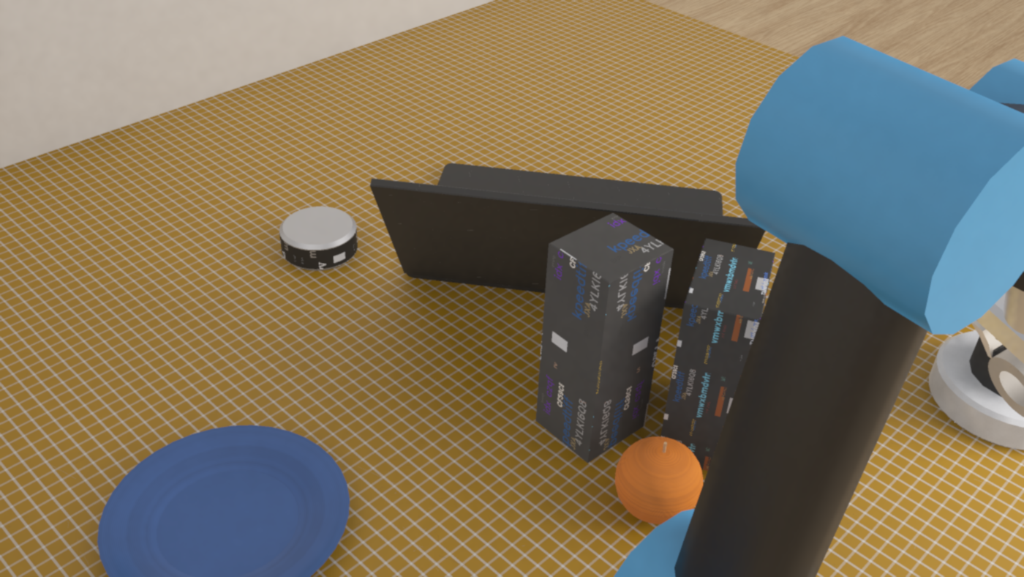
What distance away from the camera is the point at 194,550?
2.638ft

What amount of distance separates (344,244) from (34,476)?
15.45 inches

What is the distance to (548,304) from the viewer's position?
852mm

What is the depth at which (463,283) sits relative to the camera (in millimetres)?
1104

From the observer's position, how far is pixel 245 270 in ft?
3.64

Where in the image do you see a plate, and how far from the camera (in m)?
[226,508], 0.839 m

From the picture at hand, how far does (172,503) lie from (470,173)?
0.58 meters

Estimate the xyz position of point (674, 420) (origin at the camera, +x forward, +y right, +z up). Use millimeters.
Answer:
(877, 141, -115)

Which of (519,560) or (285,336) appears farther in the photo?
(285,336)

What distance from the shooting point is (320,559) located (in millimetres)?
788

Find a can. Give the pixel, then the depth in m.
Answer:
[318, 238], 1.104 m

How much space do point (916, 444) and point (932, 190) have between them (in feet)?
1.92

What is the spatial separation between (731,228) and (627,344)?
0.14 meters

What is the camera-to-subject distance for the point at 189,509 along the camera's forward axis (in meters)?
0.84

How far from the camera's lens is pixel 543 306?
1.08 metres

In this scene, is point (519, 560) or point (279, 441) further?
point (279, 441)

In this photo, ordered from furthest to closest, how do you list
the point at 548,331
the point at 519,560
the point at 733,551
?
the point at 548,331, the point at 519,560, the point at 733,551

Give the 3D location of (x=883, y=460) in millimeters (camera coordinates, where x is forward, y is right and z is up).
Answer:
(917, 338, -157)

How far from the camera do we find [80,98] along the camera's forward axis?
1.30 metres
